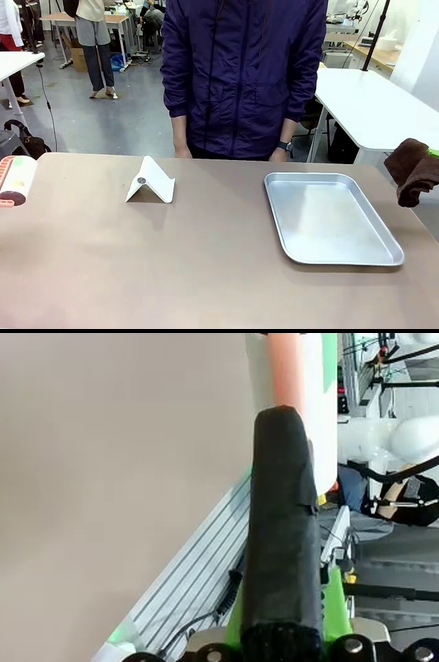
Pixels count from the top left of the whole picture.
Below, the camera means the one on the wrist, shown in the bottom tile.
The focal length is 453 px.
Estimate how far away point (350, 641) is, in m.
0.105
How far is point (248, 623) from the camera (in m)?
0.100
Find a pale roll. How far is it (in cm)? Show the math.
Location: (293, 348)
Edge pixels: (269, 345), (300, 344)
Size in the image = √((300 − 269)² + (345 − 344)²) = 31 px
True size ≈ 1.3 cm
Depth = focal length × true size / size in the image = 453 × 1.3 / 31 = 19.0 cm
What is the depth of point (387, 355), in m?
2.419
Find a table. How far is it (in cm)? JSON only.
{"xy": [53, 411], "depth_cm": 30.8}
